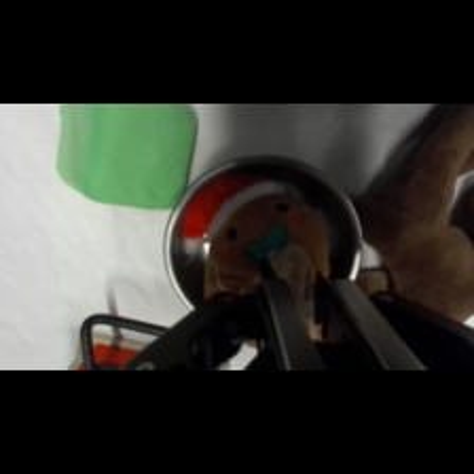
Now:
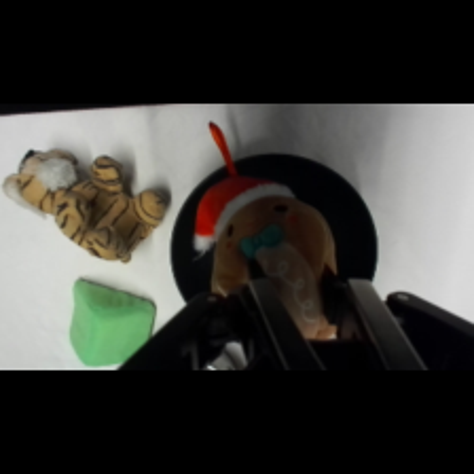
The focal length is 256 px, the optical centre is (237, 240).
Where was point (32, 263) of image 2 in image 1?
out of view
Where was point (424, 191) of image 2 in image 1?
out of view
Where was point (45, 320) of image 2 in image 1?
[15, 160]
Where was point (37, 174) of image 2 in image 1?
out of view
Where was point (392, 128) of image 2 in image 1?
out of view
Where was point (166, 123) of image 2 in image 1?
out of view
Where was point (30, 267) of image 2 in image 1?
out of view
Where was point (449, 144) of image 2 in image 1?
out of view
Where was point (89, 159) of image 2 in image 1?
out of view
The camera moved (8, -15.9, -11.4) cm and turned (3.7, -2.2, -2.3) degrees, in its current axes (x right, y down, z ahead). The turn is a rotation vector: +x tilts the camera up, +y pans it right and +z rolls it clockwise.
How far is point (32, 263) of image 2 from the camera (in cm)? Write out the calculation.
Same point in image 1: out of view, so can't triangulate
Depth ~ 30.6 cm
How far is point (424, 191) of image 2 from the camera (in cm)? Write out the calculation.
Same point in image 1: out of view, so can't triangulate
Depth ~ 24.9 cm
